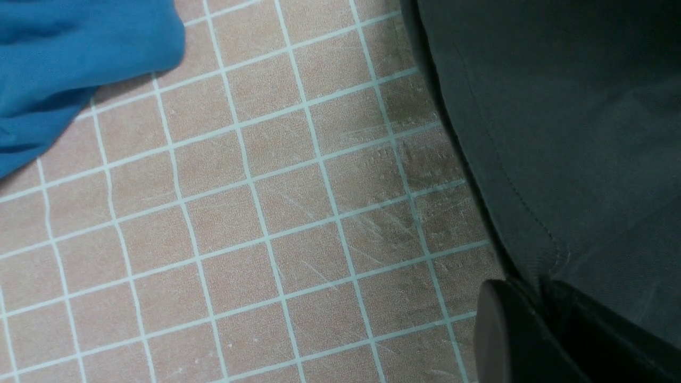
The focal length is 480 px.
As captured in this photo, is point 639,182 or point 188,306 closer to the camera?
point 639,182

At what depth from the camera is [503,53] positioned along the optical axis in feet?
0.975

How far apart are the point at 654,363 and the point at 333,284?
228 millimetres

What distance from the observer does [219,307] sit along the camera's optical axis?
309 mm

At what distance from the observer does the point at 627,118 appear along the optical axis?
0.925 ft

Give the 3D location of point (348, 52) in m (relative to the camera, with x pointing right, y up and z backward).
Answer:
(0.004, 0.094, -0.313)

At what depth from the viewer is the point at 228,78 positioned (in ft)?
1.056

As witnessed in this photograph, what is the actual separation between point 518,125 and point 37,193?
322 mm

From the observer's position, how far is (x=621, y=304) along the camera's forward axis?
27.2 cm

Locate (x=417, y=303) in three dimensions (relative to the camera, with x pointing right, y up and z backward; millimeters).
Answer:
(46, -65, -294)

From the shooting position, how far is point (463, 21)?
30.2cm

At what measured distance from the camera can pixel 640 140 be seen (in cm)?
27.9

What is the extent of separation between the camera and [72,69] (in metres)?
0.310

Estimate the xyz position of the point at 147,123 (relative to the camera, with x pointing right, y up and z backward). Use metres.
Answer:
(-0.132, 0.050, -0.326)

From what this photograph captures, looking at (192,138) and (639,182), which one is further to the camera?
(192,138)

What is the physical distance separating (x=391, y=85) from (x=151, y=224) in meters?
0.182

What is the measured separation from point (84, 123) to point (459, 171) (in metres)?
0.254

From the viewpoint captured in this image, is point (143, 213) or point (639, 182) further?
point (143, 213)

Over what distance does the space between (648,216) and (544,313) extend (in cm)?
22.0

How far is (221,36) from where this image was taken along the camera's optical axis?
0.325 metres
